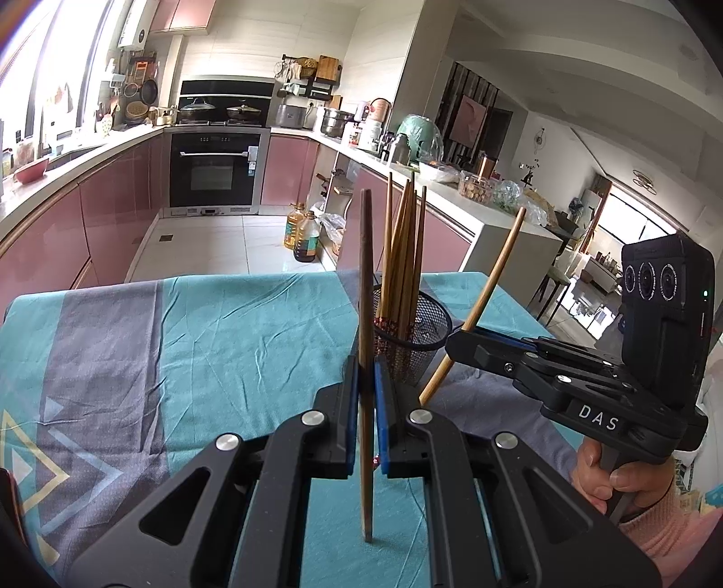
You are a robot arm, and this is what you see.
Where in the image can you see any cloth? <253, 326>
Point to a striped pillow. I don't see any striped pillow in this image.
